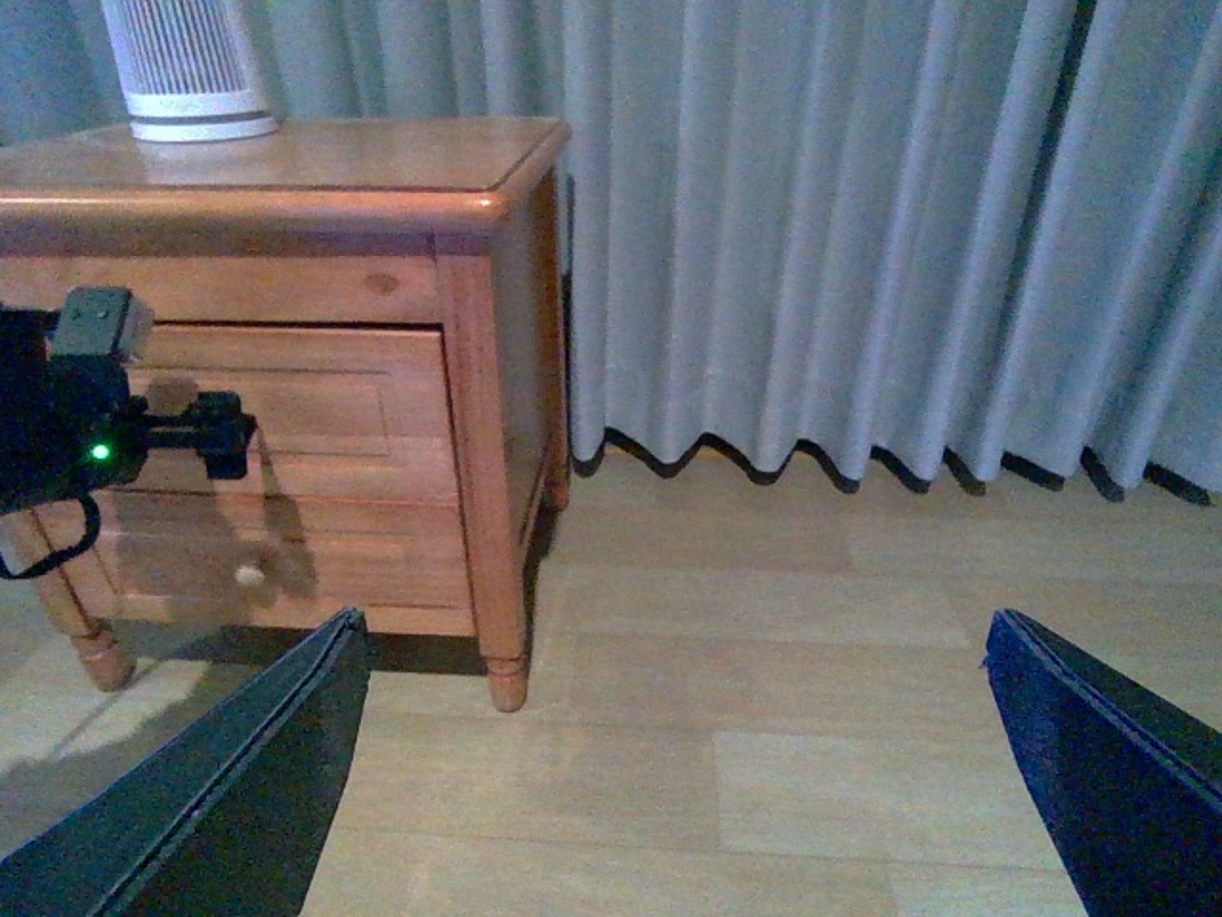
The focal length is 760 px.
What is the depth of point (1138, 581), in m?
0.955
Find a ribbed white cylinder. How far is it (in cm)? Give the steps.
Position in the image: (184, 65)
Edges: (121, 83), (255, 51)
Apparent size = sqrt((255 - 121)**2 + (83 - 51)**2) = 138 px
Actual size ~ 11.4 cm
Depth = focal length * actual size / apparent size = 760 * 11.4 / 138 = 62.8 cm
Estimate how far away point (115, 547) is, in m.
0.638
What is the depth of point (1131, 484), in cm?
105.6
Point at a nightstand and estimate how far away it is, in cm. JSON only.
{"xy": [480, 209], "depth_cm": 46.5}
